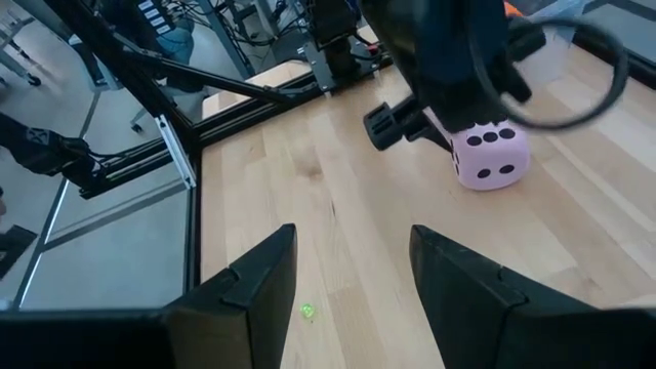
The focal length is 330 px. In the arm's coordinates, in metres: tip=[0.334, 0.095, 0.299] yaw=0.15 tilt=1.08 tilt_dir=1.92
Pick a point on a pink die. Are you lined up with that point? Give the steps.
Pink die: pixel (489, 155)
Where the gripper would land if lowered vertically: below the image
Error right in the image ~ 0.109 m
Error up in the image ~ 0.223 m
Image right, in the arm's axes = (cos(yaw), sin(yaw)) = (cos(0.15), sin(0.15)) = (0.989, 0.149)
Image up, in the arm's axes = (-sin(yaw), cos(yaw)) = (-0.149, 0.989)
Move = error right * image right + error up * image up = 0.109 * (0.989, 0.149) + 0.223 * (-0.149, 0.989) = (0.075, 0.237) m
Goal = tip + move = (0.334, 0.095) + (0.075, 0.237) = (0.409, 0.332) m
Distance to move = sqrt(0.075**2 + 0.237**2) = 0.249 m
Lined up (within 0.02 m)? 0.249 >= 0.02, so no
